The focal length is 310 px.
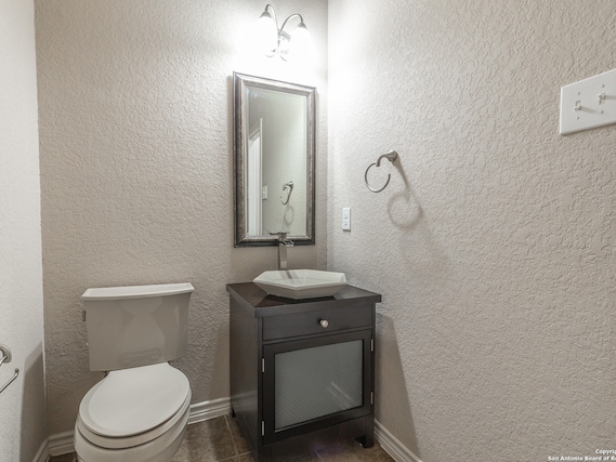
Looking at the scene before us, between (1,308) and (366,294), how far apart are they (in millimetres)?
1399

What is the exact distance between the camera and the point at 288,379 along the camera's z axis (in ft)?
4.59

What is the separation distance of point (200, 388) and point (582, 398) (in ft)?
5.38

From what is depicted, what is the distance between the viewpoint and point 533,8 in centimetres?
93

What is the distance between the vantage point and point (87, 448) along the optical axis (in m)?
1.00

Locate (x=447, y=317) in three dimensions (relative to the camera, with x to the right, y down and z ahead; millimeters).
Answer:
(531, 331, 1218)

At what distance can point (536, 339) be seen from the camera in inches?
37.1

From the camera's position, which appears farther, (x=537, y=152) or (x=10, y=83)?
(x=10, y=83)

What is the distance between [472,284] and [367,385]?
0.75 meters

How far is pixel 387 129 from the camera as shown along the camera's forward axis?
4.93 ft

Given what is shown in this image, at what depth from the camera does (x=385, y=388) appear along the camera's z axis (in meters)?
1.54

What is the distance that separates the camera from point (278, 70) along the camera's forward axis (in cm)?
184

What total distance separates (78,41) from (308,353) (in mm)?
1820

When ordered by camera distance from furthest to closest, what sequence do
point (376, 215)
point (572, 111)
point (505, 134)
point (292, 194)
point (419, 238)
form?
1. point (292, 194)
2. point (376, 215)
3. point (419, 238)
4. point (505, 134)
5. point (572, 111)

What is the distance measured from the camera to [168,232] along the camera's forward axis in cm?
162

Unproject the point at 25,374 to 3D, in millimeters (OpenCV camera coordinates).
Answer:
(-1150, 586, 1222)

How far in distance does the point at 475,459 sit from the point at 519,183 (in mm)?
959

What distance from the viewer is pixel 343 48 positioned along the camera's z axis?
1.84m

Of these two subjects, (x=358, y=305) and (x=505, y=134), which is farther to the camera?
(x=358, y=305)

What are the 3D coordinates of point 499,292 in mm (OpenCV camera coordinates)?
(616, 199, 1036)

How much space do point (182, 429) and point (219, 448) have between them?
49 centimetres

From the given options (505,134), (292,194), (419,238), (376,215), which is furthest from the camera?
(292,194)

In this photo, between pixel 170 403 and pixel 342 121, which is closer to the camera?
pixel 170 403
